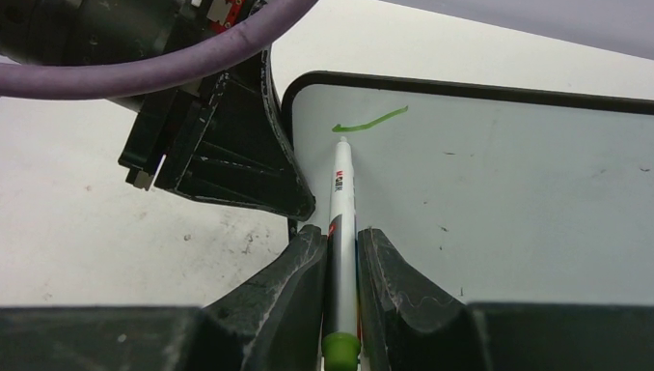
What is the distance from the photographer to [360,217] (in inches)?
9.15

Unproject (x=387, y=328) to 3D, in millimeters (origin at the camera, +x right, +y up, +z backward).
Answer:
(9, -22, -65)

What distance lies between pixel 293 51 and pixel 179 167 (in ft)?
1.373

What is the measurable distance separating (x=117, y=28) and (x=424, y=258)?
0.622 feet

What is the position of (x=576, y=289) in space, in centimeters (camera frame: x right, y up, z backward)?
(15.2, -6.3, -24.5)

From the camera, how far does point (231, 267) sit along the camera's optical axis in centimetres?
38.5

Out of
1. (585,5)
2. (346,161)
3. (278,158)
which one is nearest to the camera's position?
(346,161)

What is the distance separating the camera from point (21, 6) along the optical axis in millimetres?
156

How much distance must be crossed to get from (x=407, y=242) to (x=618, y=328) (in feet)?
0.691

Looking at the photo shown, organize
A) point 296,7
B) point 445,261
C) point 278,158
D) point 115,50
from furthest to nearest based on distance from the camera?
point 445,261, point 278,158, point 115,50, point 296,7

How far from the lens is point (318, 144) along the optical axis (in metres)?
0.217

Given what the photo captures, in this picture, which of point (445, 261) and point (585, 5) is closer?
point (445, 261)

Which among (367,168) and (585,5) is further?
(585,5)

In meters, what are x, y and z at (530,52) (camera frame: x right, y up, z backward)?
(0.269, 0.175, -0.535)

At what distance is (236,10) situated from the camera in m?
0.162

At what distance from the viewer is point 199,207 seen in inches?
16.88

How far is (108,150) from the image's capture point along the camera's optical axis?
48.8 cm

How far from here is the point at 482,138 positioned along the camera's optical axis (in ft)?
0.664

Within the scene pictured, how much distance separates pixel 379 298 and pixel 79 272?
39.7 centimetres

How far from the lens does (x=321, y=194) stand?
9.35 inches

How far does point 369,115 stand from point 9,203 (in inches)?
17.09

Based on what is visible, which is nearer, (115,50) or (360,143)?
(115,50)

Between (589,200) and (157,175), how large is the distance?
21.9 centimetres
